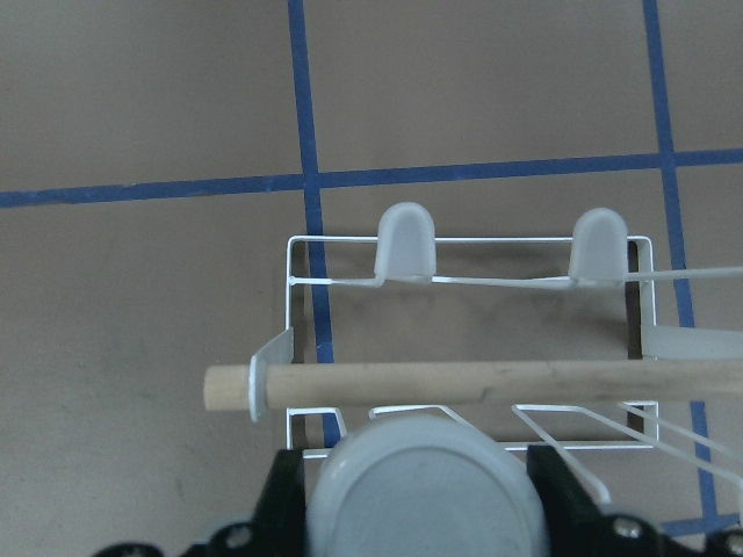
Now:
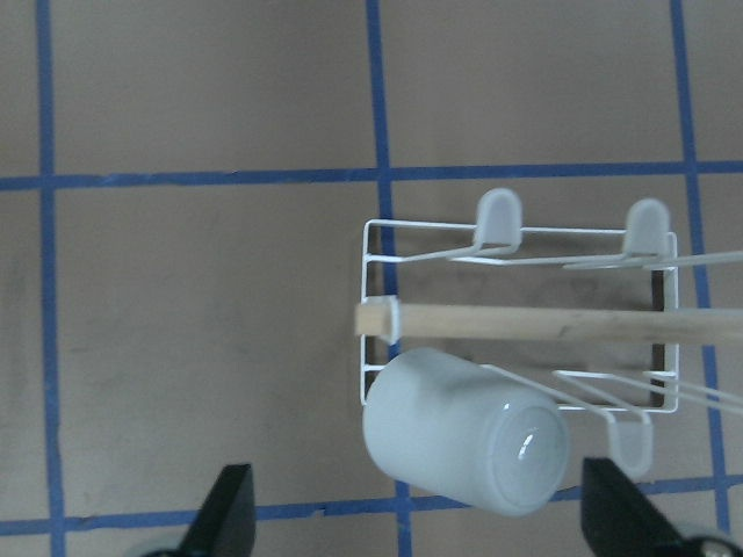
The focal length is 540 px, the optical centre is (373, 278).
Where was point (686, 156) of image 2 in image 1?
[662, 147]
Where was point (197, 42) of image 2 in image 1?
[87, 35]
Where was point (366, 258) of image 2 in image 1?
[289, 281]
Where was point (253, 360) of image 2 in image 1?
[163, 404]
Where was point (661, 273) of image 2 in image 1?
[636, 284]
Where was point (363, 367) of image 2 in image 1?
[289, 410]
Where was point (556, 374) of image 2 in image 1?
[518, 406]
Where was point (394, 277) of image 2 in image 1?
[326, 301]
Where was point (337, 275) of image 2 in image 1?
[259, 301]
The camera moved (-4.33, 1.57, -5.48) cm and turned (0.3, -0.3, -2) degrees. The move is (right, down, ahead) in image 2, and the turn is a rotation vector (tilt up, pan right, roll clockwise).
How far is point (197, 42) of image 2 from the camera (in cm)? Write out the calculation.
Match in image 1: (87, 35)
Lens distortion: small
Corrected for the turn = (87, 35) rotated by (-0.3, 0.3, 2) degrees = (100, 29)
Shift in x = 100 − 197 = -97 px
Pixels from centre = 100 − 373 = -273 px
Depth = (focal length × move right − pixels from centre × move ahead) / shift = (540 × (-4.33) − (-273) × (-5.48)) / (-97) = (-2338.2 − 1496.04) / (-97) = -3834.24 / (-97) = 39.5 cm
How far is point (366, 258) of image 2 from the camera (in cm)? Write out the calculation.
Match in image 1: (289, 281)
Lens distortion: small
Corrected for the turn = (289, 281) rotated by (-0.3, 0.3, 2) degrees = (292, 281)
Shift in x = 292 − 366 = -74 px
Pixels from centre = 292 − 373 = -81 px
Depth = (focal length × move right − pixels from centre × move ahead) / shift = (540 × (-4.33) − (-81) × (-5.48)) / (-74) = (-2338.2 − 443.88) / (-74) = -2782.08 / (-74) = 37.6 cm
